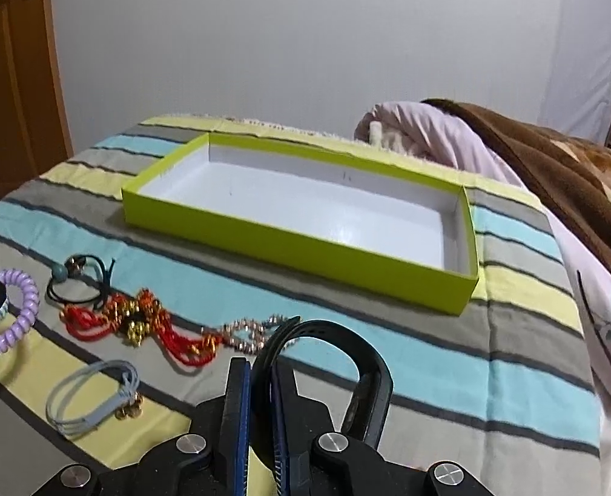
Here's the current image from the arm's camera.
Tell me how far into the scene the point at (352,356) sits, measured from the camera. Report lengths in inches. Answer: 5.4 in.
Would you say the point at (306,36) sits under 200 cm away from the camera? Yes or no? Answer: Yes.
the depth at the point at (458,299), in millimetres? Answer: 234 mm.
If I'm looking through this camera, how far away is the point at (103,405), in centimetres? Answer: 14.8 cm.
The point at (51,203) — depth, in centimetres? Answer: 31.2 cm.
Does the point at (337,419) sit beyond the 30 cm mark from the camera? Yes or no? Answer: No.
